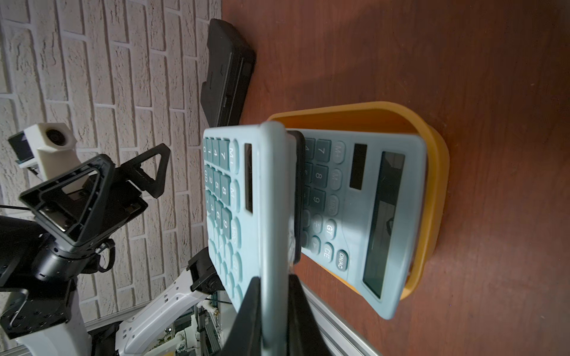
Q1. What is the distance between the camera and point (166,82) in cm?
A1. Approximately 62.3 cm.

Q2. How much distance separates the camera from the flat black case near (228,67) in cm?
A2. The depth is 44.0 cm.

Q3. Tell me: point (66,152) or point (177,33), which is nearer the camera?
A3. point (66,152)

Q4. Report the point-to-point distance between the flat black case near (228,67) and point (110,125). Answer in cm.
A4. About 38.9 cm.

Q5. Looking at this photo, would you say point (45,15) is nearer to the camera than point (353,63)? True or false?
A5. False

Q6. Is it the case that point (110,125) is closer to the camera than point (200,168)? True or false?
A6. True

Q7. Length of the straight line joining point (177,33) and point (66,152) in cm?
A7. approx 51.1 cm

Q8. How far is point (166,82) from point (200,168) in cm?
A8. The distance is about 27.2 cm.

